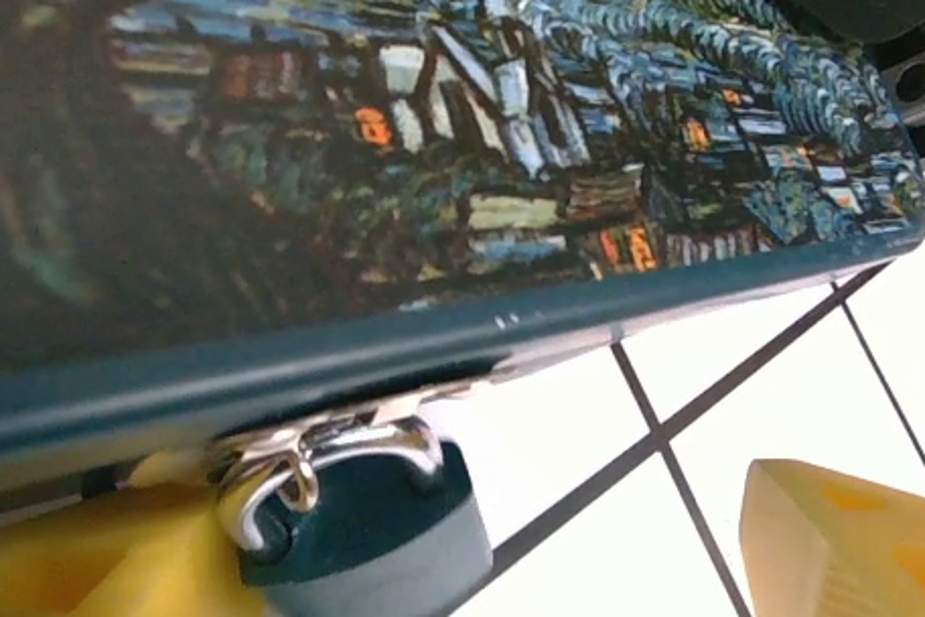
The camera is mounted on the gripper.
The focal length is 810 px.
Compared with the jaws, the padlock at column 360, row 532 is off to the left.
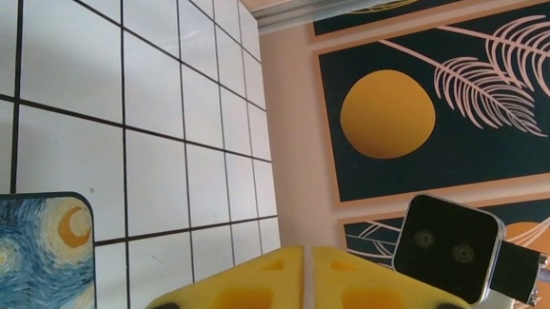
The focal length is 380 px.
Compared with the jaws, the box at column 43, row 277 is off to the left.
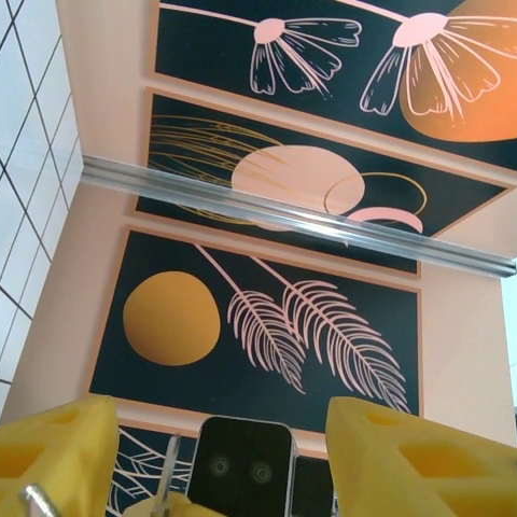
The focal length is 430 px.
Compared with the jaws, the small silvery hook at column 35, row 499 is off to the left.
